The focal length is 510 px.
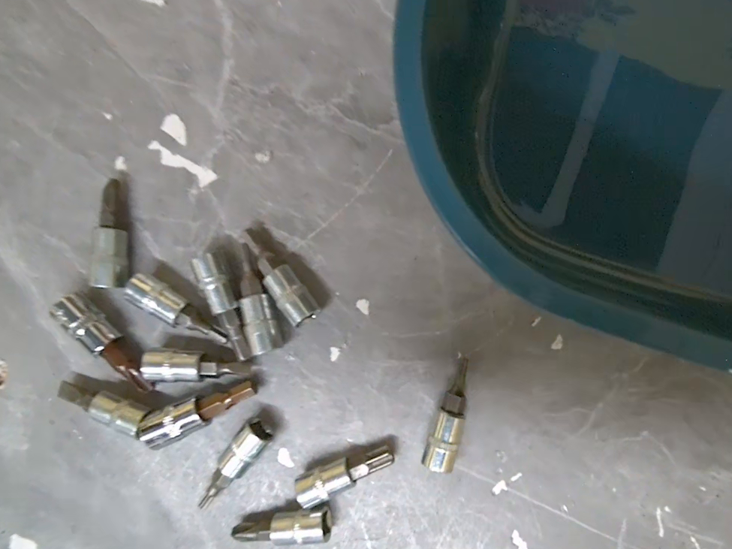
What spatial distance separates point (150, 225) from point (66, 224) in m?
0.030

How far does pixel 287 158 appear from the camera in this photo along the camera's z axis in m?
0.177

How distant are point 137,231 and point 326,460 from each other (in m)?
0.098

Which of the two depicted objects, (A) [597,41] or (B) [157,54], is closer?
(A) [597,41]

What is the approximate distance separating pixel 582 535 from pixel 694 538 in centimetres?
3.8

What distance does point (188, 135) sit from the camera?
0.183 metres

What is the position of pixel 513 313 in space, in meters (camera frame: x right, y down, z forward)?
(0.050, 0.012, 0.163)

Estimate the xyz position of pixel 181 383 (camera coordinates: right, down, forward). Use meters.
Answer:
(-0.063, 0.036, 0.182)

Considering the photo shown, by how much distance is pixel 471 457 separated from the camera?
16.7 centimetres

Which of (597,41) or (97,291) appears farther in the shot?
(97,291)

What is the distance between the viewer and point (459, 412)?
16.4 cm

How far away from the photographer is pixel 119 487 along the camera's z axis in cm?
18.9

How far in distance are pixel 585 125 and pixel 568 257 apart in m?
0.038

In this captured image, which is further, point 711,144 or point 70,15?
point 70,15

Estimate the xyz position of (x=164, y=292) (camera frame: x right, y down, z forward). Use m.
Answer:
(-0.065, 0.007, 0.177)

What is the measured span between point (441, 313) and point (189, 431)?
0.094m

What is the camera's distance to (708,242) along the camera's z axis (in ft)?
0.486

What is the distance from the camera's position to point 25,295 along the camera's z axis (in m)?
0.194

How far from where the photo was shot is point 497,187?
6.29 inches

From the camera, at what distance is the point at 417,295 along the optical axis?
6.67 inches

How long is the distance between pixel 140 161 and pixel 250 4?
0.061 m
